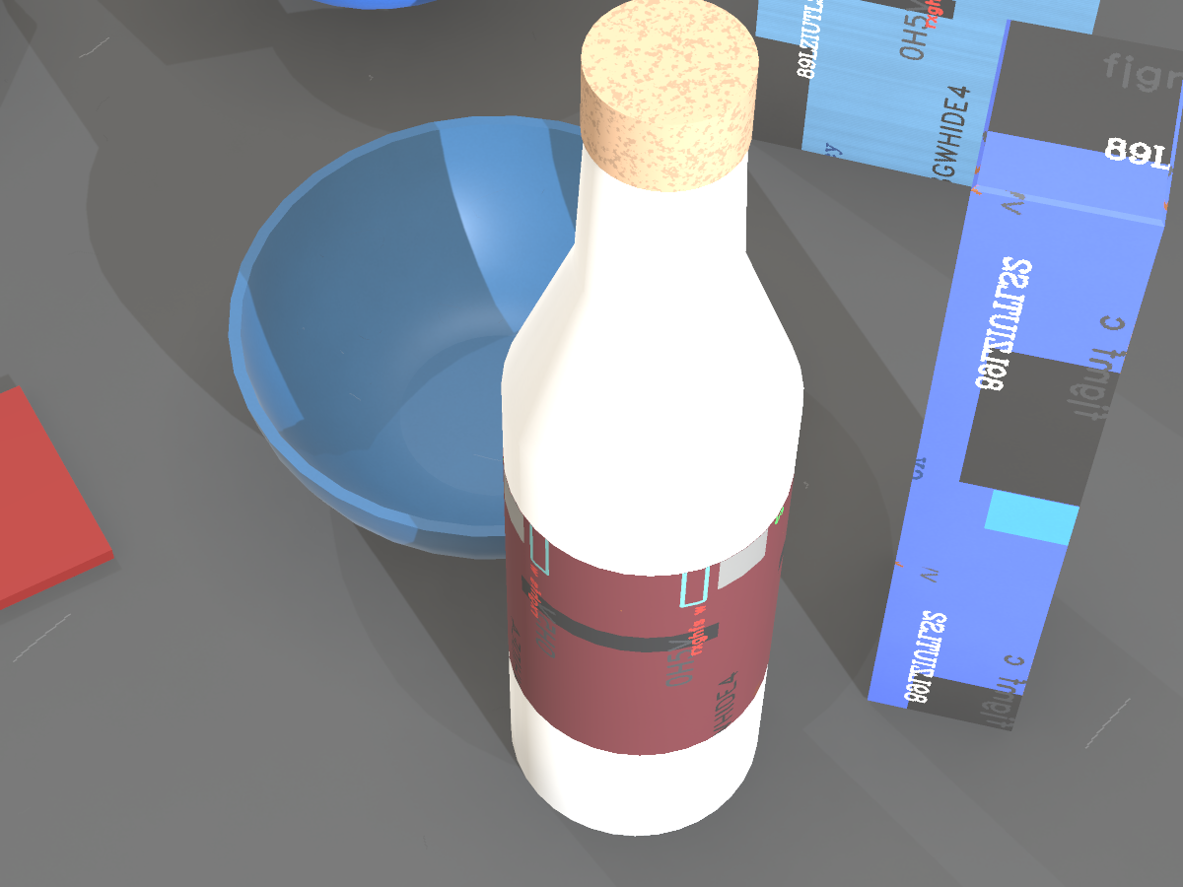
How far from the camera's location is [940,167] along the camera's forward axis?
716 millimetres

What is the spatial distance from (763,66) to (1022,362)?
0.723ft

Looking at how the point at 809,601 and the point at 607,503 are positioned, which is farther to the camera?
the point at 809,601

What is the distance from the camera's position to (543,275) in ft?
2.252

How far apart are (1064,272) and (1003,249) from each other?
1.2cm

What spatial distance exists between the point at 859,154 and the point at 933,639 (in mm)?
180

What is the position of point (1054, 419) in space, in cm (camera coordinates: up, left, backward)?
(0.5, -9.4, -51.7)

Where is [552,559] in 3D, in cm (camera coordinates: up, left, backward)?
(-2.3, 0.8, -51.7)

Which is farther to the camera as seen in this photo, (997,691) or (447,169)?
(447,169)

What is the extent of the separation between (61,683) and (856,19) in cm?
26.9

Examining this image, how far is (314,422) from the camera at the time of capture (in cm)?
65.2

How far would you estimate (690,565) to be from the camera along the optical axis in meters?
0.508

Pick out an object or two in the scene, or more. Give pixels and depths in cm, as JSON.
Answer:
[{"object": "bottle", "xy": [650, 443], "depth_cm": 48.1}]

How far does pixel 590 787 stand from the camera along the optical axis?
58.7cm

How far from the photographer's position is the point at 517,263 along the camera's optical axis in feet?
2.254

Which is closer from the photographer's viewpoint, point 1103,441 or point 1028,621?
point 1028,621

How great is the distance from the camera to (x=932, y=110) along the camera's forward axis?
2.294 ft

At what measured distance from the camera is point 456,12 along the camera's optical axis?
2.483 feet
